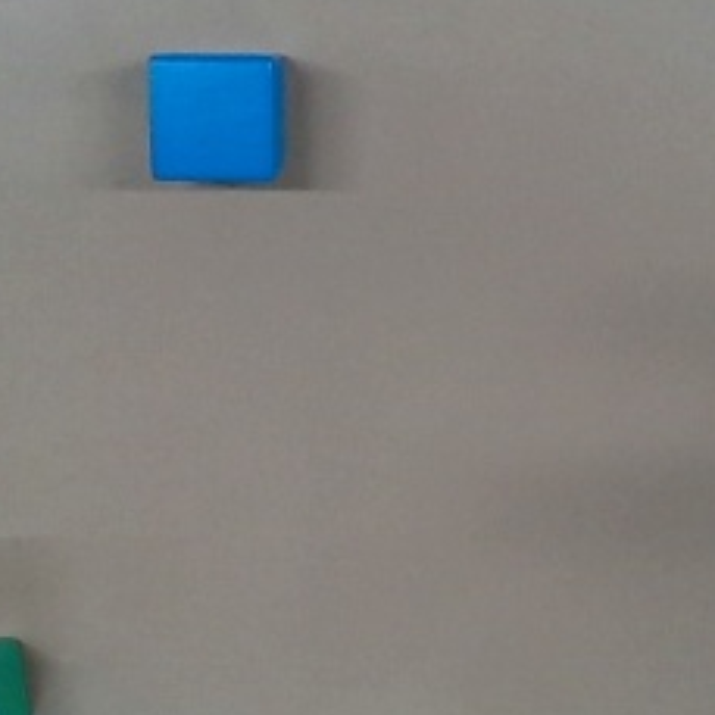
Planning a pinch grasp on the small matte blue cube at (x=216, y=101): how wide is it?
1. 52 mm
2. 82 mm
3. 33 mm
1
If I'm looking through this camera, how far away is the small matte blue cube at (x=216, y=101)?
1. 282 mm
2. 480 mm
2
